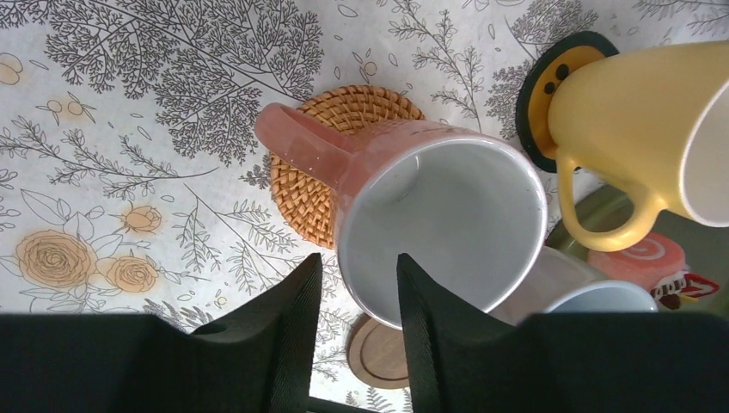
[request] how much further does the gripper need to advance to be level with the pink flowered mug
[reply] 5.1 cm
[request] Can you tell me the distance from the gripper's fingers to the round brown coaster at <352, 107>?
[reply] 10.2 cm
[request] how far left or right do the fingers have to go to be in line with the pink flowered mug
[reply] Right by 4.0 cm
